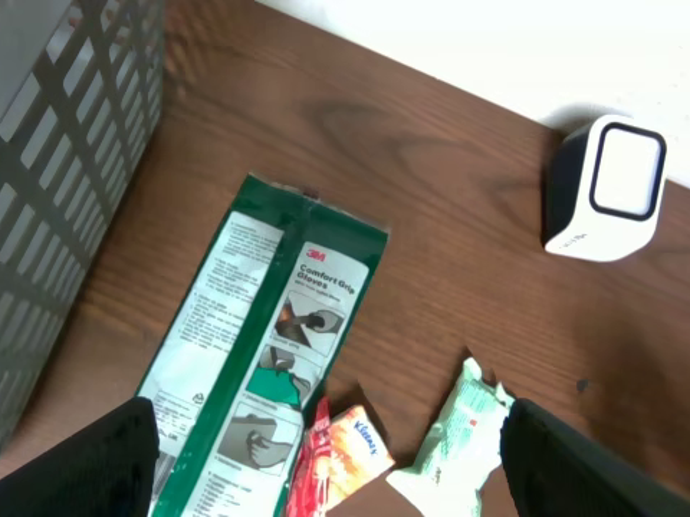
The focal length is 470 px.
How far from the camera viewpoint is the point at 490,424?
0.39 meters

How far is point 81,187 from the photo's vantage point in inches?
9.49

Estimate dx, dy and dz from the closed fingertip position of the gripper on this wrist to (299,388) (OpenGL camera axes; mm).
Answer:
(-30, -65, -258)

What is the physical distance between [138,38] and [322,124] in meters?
0.23

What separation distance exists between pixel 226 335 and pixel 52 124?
0.22 meters

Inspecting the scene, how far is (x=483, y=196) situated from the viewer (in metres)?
0.49

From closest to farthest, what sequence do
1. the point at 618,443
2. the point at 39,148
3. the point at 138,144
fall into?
1. the point at 39,148
2. the point at 138,144
3. the point at 618,443

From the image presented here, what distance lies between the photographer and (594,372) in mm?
464

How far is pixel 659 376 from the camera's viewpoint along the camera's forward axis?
1.582 ft

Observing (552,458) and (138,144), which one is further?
(138,144)

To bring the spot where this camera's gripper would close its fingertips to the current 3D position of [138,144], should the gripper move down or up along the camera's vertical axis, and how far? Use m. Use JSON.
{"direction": "up", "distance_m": 0.117}

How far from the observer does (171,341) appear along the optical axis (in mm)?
363

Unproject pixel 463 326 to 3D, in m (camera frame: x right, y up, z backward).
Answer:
(0.110, -0.064, -0.442)

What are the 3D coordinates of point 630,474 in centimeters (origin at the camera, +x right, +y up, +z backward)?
(3.9, -3.0, -6.5)

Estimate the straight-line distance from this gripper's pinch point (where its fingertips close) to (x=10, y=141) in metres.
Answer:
0.14

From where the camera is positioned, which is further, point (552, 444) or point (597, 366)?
point (597, 366)

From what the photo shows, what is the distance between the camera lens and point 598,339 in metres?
0.48

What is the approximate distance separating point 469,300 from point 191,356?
0.843ft

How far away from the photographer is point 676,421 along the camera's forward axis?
1.552 ft

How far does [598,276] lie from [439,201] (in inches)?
7.44

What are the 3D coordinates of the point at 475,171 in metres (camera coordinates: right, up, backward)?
(0.135, 0.091, -0.492)

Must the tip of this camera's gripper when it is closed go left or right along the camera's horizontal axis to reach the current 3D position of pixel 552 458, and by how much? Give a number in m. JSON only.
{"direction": "right", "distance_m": 0.039}

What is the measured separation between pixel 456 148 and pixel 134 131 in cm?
32.1

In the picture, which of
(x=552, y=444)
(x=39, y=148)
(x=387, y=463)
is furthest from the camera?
(x=387, y=463)

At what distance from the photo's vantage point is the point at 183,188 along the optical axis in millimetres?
408

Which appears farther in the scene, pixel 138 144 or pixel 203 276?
pixel 203 276

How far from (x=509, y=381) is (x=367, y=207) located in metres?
0.21
